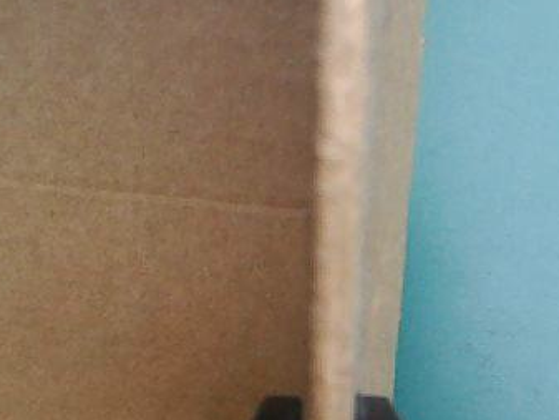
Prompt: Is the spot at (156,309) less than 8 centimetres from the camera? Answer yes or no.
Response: No

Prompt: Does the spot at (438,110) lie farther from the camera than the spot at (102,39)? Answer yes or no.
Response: Yes

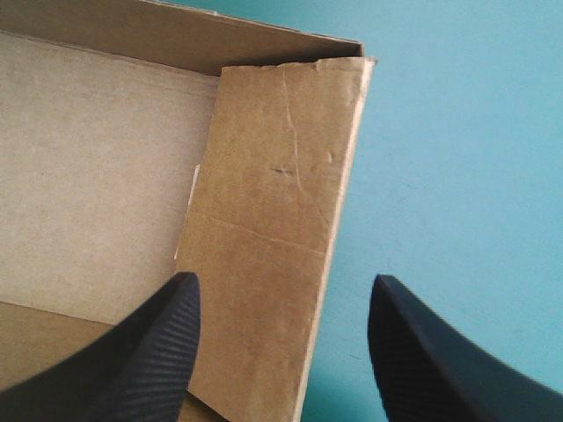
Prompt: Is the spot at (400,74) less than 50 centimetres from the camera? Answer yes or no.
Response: Yes

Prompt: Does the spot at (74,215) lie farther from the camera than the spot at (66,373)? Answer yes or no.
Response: Yes

